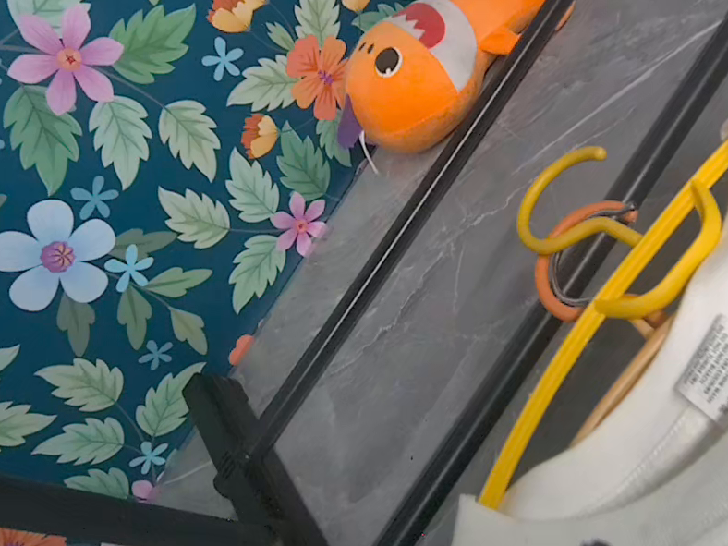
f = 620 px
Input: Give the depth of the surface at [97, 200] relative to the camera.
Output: 52.5 cm
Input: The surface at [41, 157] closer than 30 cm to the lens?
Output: no
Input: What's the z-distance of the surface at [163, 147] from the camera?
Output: 53.2 cm
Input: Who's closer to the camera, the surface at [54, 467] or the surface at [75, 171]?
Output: the surface at [75, 171]
